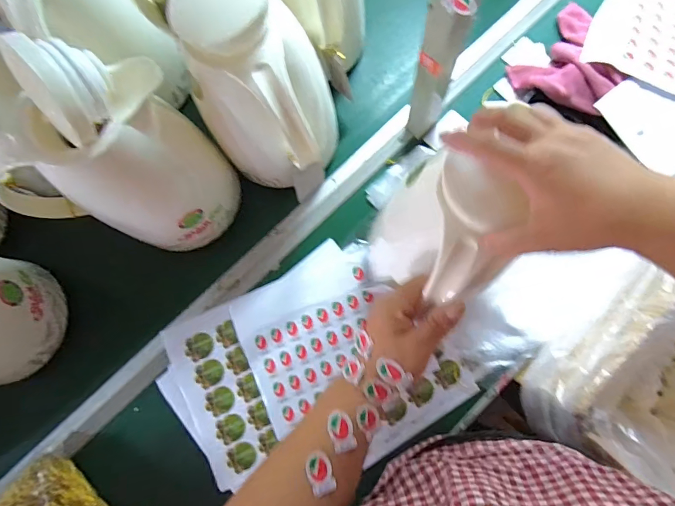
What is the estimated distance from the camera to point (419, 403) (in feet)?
1.761

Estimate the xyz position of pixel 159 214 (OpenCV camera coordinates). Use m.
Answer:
(-0.202, -0.044, 0.491)

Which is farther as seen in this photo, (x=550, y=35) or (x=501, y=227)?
(x=550, y=35)

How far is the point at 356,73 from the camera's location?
0.632 metres

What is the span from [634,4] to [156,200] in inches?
28.42

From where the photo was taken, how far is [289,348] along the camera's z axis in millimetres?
553

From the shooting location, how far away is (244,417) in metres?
0.548

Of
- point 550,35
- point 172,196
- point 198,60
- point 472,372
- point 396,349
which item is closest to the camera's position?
point 396,349

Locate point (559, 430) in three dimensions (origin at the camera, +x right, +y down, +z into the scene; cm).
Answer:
(24.7, 19.7, 43.3)

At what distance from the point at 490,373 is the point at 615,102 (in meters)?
0.414

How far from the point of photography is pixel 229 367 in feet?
1.837

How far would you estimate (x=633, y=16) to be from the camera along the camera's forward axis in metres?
0.569

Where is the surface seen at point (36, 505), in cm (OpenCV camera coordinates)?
(-33.5, 28.4, 49.4)

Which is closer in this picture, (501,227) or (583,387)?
(501,227)

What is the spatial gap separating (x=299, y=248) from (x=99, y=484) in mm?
391

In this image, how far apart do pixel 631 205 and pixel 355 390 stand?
24.2 centimetres

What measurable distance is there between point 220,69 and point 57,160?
0.165 metres

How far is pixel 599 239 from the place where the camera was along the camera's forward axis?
251 mm

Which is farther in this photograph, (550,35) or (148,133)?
(550,35)

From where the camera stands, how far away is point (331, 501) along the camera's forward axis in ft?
1.062

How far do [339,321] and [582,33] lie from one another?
557 mm

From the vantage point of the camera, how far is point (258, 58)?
37.8 centimetres

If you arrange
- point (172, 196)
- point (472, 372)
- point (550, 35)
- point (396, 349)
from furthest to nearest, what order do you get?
1. point (550, 35)
2. point (472, 372)
3. point (172, 196)
4. point (396, 349)
